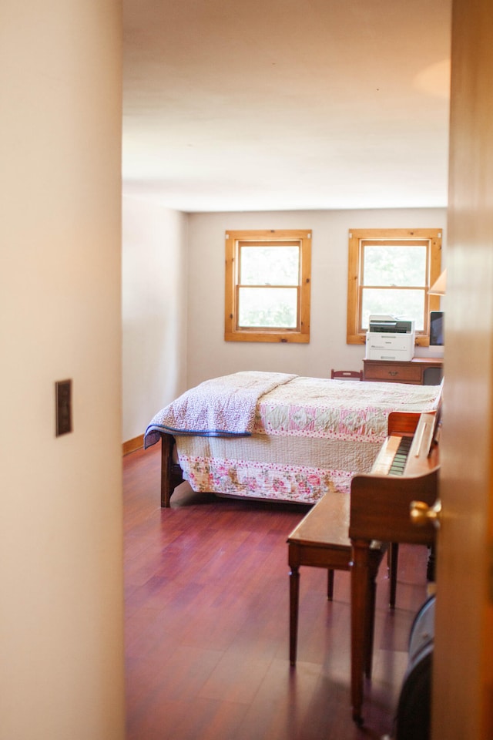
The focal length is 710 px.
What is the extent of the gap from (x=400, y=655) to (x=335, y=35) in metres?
2.42

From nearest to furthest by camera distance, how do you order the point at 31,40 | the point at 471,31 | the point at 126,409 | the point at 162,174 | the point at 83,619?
the point at 471,31
the point at 31,40
the point at 83,619
the point at 162,174
the point at 126,409

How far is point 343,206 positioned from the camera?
23.7 feet

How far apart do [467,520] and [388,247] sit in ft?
22.0

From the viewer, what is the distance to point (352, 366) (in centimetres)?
756

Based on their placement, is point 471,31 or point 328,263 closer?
point 471,31

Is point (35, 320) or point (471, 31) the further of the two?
point (35, 320)

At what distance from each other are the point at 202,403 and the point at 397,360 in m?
2.72

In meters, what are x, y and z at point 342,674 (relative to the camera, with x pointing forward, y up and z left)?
(2.69, -1.16, -0.37)

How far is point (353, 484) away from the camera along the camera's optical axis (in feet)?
7.22

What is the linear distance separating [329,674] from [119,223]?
1.86 metres

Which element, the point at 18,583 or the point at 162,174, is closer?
the point at 18,583

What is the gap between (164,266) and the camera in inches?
292

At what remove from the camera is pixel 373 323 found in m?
6.97

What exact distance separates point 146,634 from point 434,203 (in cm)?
536

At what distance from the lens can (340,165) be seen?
507cm

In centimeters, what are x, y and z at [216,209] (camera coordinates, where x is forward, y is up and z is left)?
(767, 175, 33)

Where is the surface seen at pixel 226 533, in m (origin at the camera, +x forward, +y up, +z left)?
(4.37, -1.01, 0.12)

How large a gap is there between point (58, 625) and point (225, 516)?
10.2 ft

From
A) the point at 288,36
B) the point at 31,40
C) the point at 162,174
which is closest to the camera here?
the point at 31,40

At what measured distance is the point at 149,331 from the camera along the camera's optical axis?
23.3ft

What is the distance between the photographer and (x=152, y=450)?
268 inches

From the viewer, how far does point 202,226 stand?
798 centimetres
